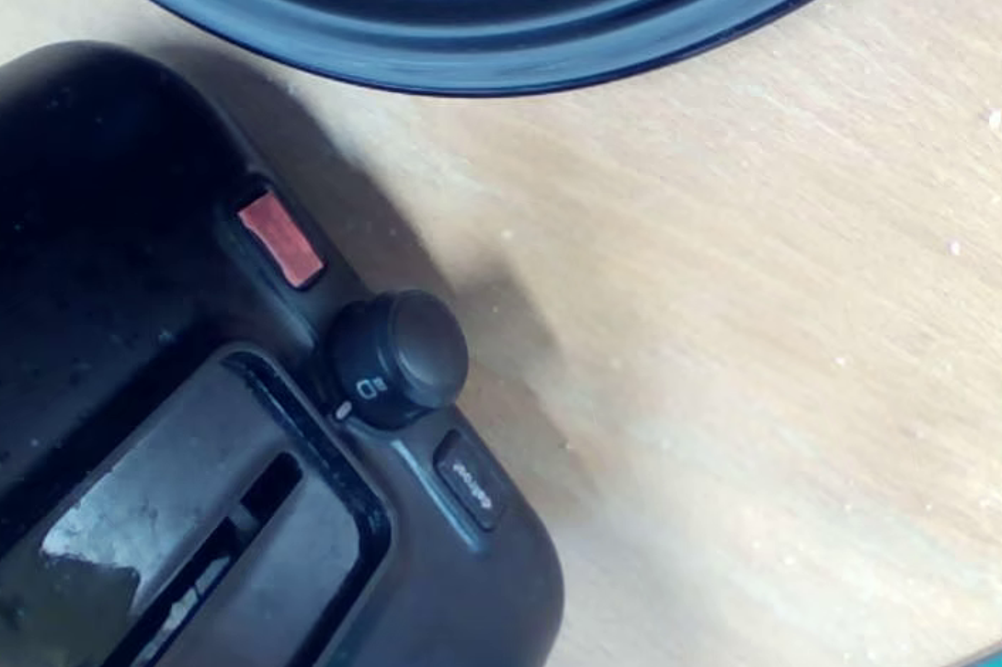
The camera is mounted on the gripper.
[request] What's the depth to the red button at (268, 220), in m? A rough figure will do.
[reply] around 0.28 m
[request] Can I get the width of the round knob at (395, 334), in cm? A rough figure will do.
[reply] around 4 cm
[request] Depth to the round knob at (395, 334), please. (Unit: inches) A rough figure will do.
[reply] around 11 in
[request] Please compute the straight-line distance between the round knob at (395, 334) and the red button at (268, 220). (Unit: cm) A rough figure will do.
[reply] around 5 cm
